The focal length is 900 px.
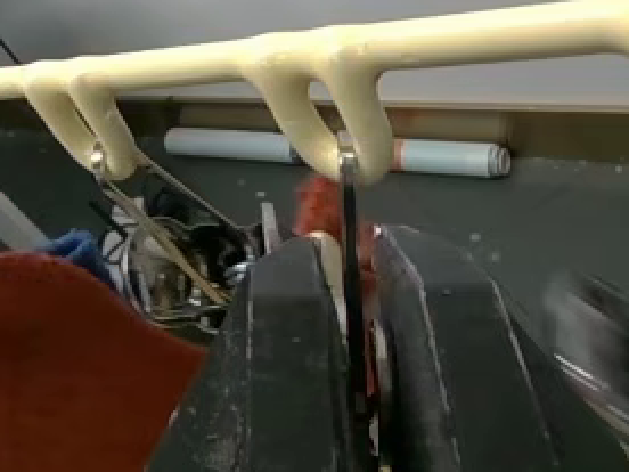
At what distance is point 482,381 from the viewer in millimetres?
72

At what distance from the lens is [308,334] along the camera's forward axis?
0.252 feet

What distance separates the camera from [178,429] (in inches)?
2.82

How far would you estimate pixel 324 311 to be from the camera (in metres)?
0.080

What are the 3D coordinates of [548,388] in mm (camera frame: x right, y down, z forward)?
(19, 12, 73)

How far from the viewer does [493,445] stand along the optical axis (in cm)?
6.6

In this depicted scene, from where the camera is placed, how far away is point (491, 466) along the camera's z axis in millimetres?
65

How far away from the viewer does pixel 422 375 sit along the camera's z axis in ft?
0.246

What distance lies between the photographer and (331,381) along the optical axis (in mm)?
72

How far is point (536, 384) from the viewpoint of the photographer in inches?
2.88
